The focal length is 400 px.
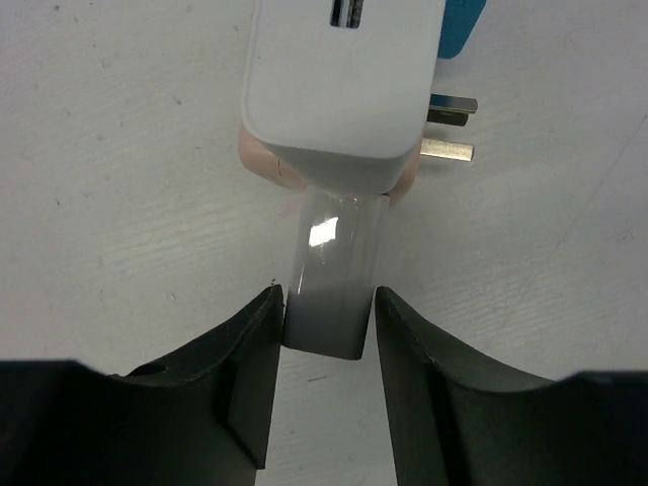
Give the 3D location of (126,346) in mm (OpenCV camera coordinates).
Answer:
(-107, 50, 205)

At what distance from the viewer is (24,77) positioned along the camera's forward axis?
19.5 centimetres

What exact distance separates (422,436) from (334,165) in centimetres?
5.7

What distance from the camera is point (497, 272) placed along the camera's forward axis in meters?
0.18

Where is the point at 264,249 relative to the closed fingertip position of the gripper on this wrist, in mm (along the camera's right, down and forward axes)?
(-31, -18, 41)

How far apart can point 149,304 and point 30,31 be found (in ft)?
0.47

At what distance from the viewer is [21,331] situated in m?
0.21

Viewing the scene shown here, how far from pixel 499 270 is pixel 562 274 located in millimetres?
27

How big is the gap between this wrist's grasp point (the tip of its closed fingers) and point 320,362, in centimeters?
5.8

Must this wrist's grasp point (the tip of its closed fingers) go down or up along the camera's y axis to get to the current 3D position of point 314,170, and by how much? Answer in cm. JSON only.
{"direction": "up", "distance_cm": 3.6}

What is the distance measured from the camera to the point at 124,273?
0.656 ft

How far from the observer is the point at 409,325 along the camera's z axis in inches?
4.02

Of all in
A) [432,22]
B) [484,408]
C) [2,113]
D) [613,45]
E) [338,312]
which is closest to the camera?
[484,408]

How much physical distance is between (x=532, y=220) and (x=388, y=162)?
0.13 meters

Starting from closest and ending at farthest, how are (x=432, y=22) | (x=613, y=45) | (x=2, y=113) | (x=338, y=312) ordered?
(x=432, y=22) < (x=338, y=312) < (x=613, y=45) < (x=2, y=113)

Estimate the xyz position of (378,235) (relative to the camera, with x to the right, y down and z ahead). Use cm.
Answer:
(1.5, -0.5, 13.2)

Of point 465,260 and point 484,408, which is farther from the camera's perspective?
point 465,260

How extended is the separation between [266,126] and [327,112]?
0.01m

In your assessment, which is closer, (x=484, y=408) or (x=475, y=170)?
(x=484, y=408)

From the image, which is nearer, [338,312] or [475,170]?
[338,312]

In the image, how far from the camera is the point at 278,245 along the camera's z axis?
18.9cm

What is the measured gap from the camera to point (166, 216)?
194 mm

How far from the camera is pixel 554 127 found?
0.17 m

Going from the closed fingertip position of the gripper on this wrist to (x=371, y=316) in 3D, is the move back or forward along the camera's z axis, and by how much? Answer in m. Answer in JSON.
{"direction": "forward", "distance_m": 0.039}

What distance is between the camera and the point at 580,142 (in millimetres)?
169

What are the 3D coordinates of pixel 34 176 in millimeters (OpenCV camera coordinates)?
(-151, -37, 200)
